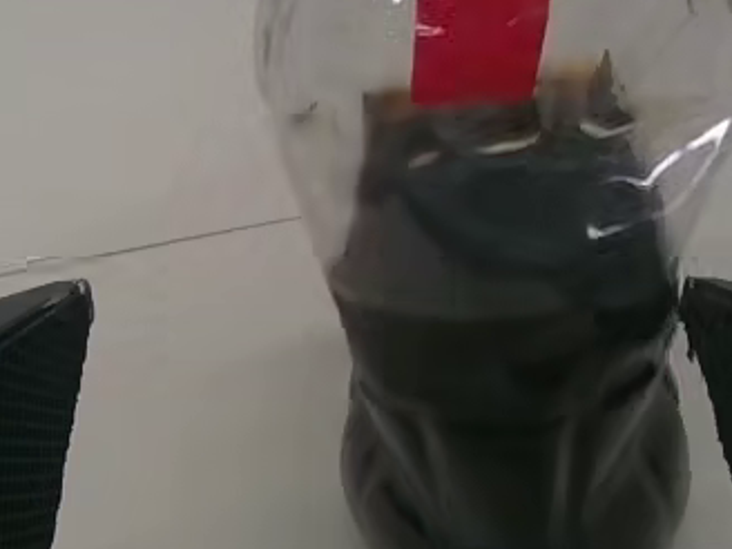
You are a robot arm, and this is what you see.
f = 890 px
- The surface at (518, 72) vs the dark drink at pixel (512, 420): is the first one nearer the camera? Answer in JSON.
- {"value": true}
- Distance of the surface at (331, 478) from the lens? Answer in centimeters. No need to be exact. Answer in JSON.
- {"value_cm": 16}
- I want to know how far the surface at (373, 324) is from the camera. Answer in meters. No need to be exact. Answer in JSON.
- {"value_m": 0.11}
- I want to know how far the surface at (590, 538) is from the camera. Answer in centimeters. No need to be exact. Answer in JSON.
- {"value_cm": 13}
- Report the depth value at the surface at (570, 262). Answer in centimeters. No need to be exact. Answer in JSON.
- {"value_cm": 9}
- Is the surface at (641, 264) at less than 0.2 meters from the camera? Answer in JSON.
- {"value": true}
